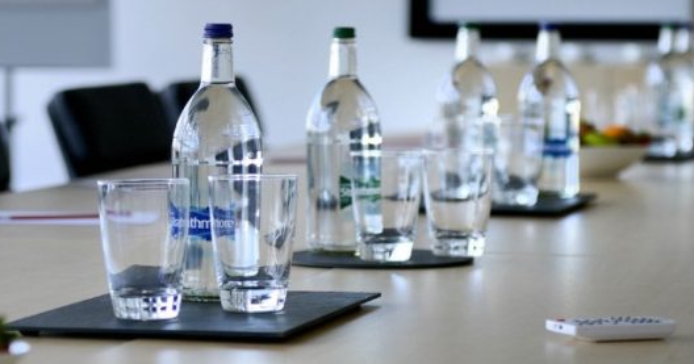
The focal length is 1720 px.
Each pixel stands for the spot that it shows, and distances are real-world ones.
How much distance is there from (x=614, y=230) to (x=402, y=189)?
0.72 meters

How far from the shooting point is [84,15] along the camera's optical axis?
7.92 metres

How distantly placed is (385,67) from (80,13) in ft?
4.92

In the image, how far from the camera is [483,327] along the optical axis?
1755 millimetres

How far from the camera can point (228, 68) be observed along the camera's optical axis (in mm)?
1885

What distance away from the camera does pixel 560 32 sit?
8110mm

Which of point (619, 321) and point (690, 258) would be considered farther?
point (690, 258)

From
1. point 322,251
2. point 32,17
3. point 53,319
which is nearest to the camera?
point 53,319

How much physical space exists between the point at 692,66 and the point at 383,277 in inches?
135

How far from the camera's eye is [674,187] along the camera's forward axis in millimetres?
3769

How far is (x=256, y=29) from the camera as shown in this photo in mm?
8454

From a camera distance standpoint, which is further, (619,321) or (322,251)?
(322,251)

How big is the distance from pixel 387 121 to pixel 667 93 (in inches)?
141

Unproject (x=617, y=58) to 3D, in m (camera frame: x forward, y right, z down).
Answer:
(8.20, 1.27, -0.58)

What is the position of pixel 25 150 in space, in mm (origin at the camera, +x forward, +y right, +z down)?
(8781, -1651, -163)

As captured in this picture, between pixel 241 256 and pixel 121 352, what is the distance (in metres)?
0.22

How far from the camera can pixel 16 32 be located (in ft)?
25.5

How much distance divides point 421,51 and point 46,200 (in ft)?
17.2

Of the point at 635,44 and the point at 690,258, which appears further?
the point at 635,44

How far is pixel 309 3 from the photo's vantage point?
8.39 metres

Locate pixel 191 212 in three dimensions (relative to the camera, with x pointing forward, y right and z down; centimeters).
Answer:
(176, -16, 3)

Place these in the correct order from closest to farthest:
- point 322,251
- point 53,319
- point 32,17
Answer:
point 53,319 → point 322,251 → point 32,17

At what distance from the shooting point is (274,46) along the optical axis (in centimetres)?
844
